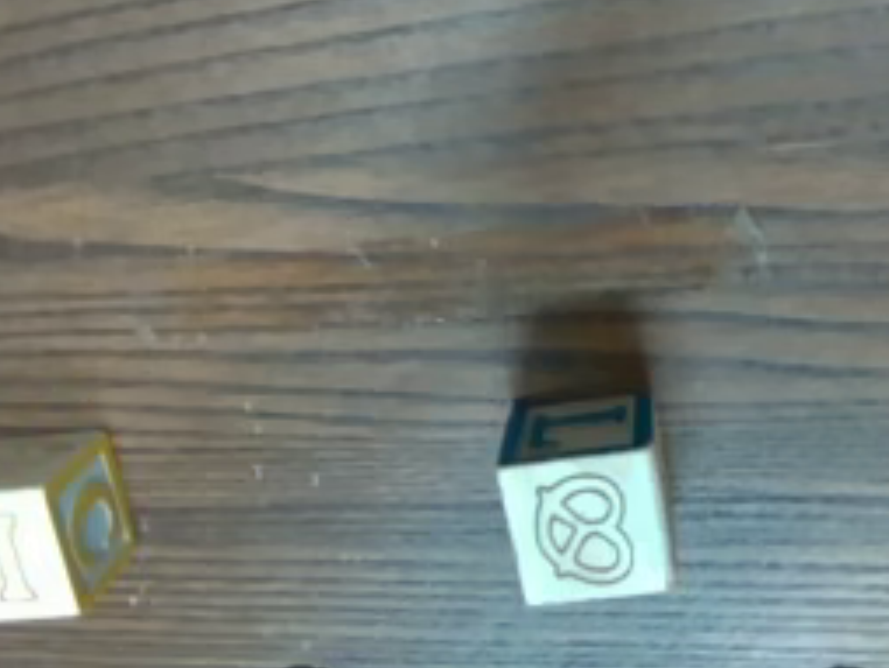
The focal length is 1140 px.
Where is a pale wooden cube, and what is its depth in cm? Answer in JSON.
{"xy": [579, 466], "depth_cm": 20.8}
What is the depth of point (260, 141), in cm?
22.4
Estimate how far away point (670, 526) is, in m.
0.233
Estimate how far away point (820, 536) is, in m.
0.242
